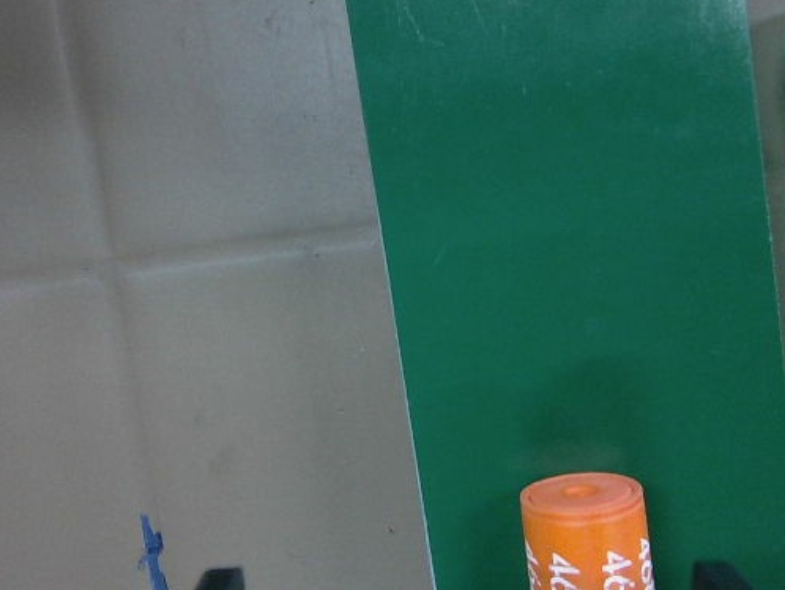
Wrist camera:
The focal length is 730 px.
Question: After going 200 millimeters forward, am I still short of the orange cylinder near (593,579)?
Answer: no

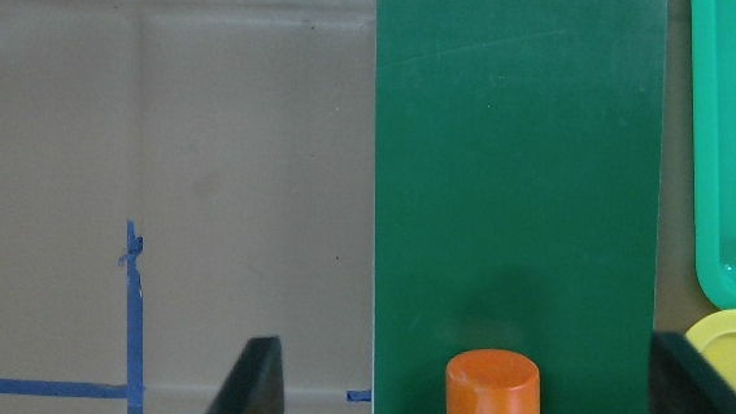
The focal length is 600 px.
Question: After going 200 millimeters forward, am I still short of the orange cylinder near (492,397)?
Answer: no

